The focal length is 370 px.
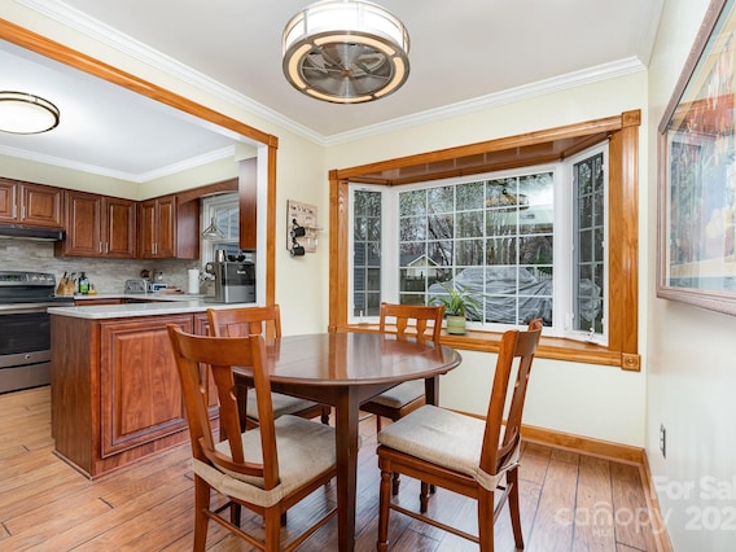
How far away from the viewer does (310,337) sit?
2214 millimetres

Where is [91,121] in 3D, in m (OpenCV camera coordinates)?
(-2.42, -1.35, 3.23)

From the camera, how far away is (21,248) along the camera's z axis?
4.22m

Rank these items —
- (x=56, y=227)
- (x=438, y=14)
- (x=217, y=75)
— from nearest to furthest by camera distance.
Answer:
1. (x=438, y=14)
2. (x=217, y=75)
3. (x=56, y=227)

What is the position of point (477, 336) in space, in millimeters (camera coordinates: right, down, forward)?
(861, 473, 2891)

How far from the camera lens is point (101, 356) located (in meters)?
2.10

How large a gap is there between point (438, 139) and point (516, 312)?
154cm

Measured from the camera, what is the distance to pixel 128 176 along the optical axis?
16.1 ft

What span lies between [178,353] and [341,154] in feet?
8.98

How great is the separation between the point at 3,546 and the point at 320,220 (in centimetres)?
279

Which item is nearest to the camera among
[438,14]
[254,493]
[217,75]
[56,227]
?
[254,493]

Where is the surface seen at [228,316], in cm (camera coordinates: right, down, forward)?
(-78, 23, 205)

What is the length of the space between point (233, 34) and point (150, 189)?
3.47 metres

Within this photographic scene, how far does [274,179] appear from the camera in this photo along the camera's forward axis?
305 centimetres

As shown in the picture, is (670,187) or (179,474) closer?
(670,187)

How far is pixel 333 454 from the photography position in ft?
4.58

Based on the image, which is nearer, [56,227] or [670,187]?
[670,187]

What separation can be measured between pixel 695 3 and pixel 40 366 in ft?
17.9

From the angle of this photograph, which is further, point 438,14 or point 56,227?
point 56,227

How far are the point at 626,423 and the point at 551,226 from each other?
141 cm

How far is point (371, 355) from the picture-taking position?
172cm

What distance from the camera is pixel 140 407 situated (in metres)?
2.29

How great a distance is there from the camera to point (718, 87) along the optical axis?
0.92 m
